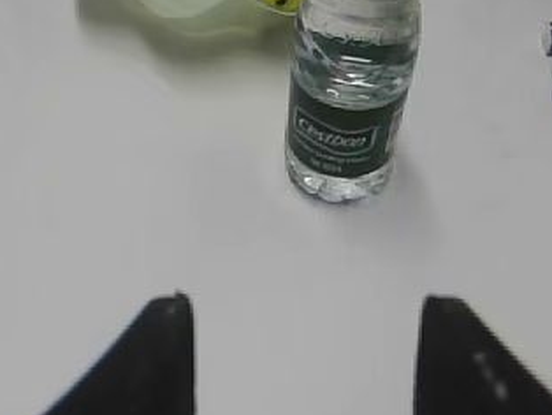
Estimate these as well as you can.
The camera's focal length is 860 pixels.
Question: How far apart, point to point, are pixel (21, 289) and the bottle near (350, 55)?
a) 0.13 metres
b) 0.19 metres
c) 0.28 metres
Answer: b

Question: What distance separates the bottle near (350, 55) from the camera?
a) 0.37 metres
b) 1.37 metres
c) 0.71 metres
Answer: a

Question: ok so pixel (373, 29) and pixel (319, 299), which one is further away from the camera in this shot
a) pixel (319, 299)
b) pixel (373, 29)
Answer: a

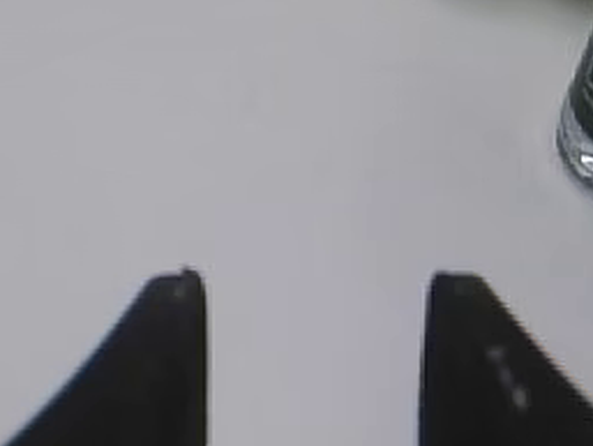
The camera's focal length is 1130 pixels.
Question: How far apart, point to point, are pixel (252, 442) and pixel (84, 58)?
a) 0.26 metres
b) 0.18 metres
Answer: b

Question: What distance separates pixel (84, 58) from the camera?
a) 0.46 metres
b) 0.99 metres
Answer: a

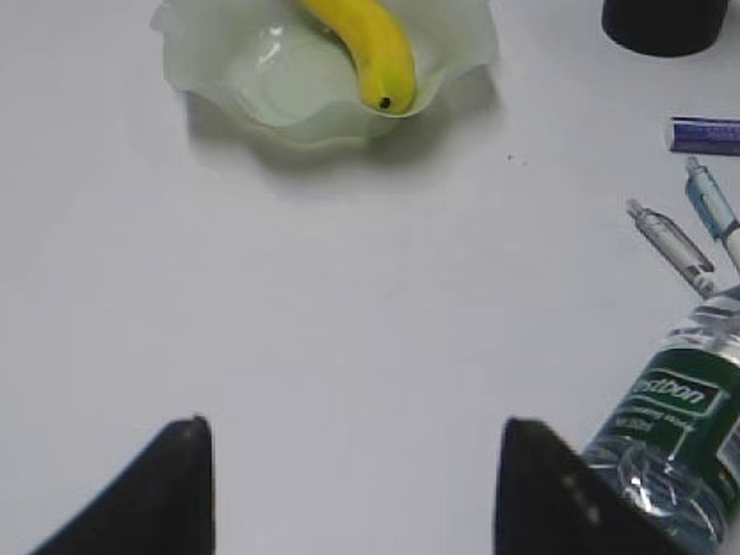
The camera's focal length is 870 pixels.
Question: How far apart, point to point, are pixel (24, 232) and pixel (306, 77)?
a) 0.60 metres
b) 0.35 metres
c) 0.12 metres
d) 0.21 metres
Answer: d

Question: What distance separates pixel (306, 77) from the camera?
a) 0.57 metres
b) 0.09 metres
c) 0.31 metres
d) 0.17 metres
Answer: a

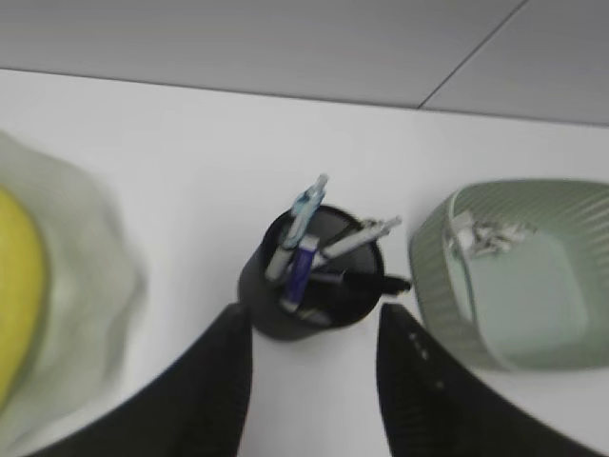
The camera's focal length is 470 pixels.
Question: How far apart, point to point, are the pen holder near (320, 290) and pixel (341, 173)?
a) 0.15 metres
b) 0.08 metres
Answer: a

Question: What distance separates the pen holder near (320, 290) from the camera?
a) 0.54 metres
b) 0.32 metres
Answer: b

